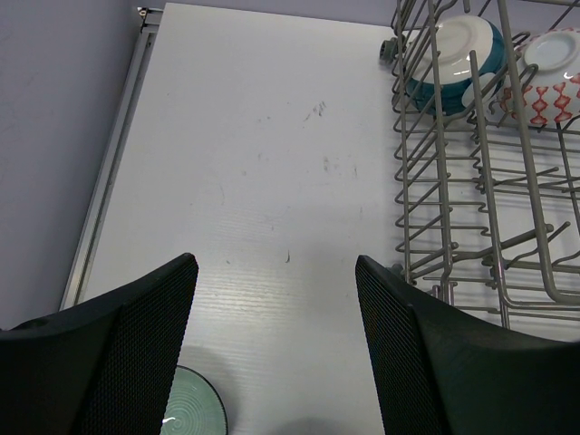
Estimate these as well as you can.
**Question:** Give the along-axis distance from the fingertip plane to the dish rack at column 488, row 197.
**Answer:** 8.0cm

**Question:** Give the along-axis distance from the fingertip plane to the red-and-white patterned bowl at column 553, row 92.
**Answer:** 28.4cm

**Question:** With respect to the gripper, is the dish rack at column 488, row 197 located on the left or on the right?
**Answer:** Right

**Question:** Am I to the right of the red-and-white patterned bowl at column 553, row 92, meaning I should slide left?
**Answer:** No

